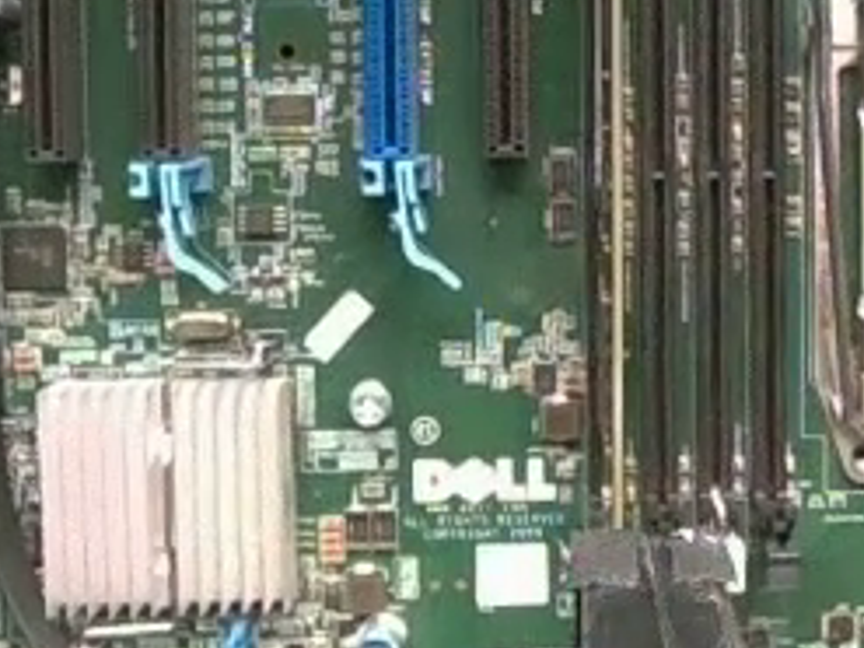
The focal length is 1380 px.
Query: For the heatsink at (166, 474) to end up horizontally centred in the image, which way sideways does it need to move?
1: left 2: right
Result: 2
Query: Seen from the wrist camera, is moving the heatsink toward the motherboard at (624, 57) a move to the right or to the left?
1: left 2: right
Result: 2
Query: Toward the heatsink in the image: is the motherboard at (624, 57) moved up or down?
1: up 2: down
Result: 2
